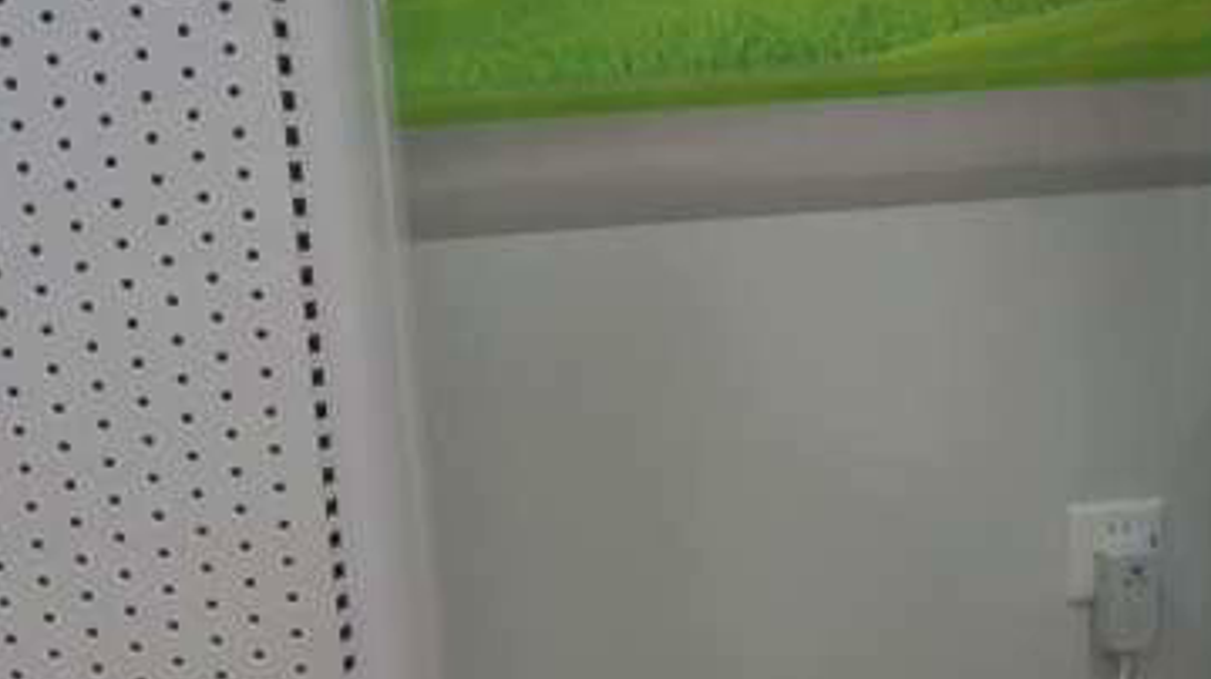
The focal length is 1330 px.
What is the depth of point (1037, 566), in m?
1.119
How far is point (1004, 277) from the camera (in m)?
1.065
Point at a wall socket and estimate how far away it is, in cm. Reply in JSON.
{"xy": [1105, 526], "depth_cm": 110.9}
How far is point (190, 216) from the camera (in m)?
0.529
